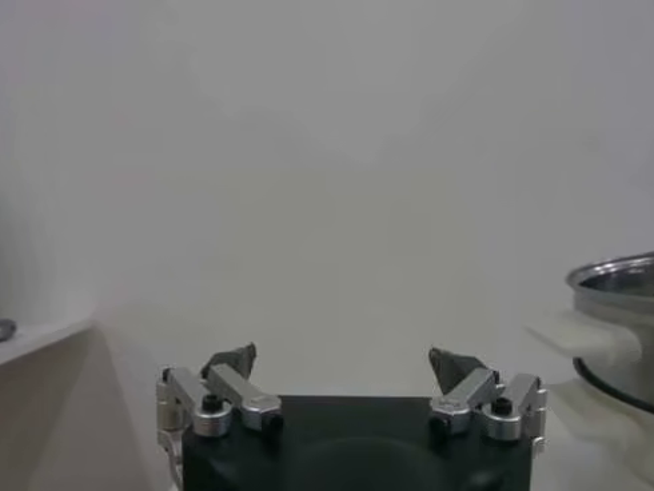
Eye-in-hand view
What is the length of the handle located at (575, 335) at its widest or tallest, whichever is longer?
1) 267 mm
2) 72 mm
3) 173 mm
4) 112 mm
2
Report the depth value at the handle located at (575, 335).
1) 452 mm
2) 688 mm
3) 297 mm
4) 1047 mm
3
